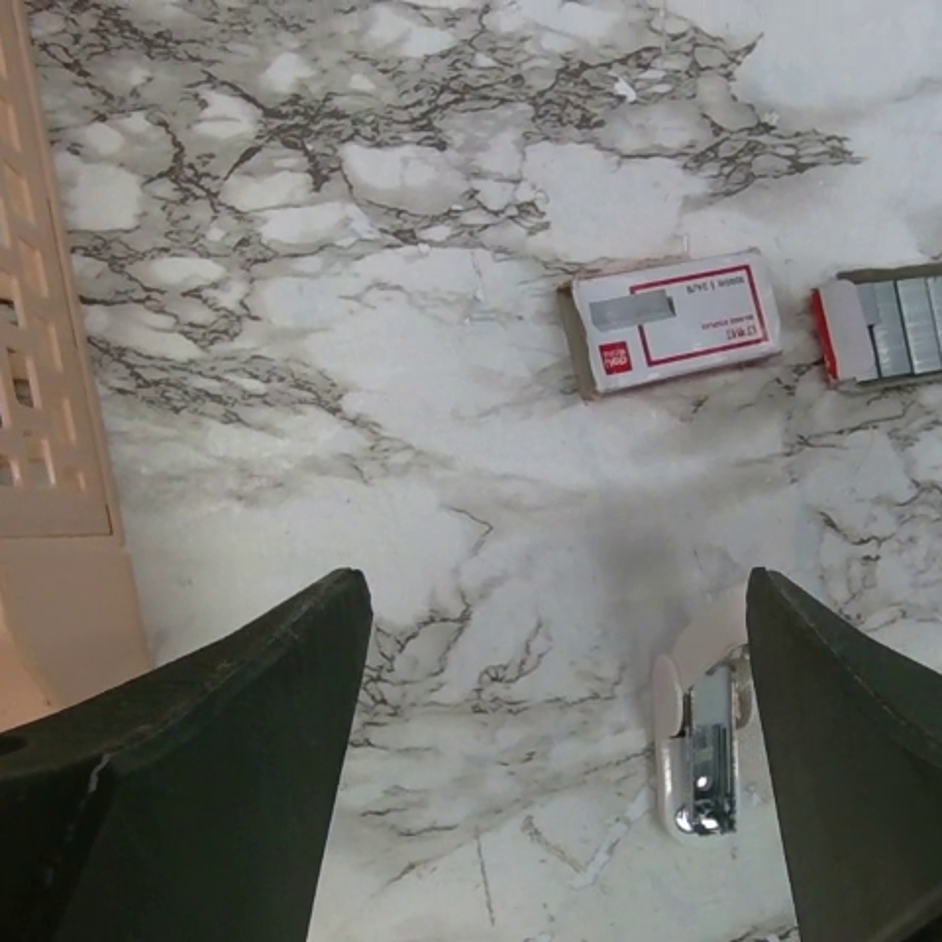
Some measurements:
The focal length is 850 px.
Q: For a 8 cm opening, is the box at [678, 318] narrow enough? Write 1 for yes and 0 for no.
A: 1
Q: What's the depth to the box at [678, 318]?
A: I'd say 27.9 cm.
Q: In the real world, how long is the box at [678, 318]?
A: I'd guess 7.0 cm.
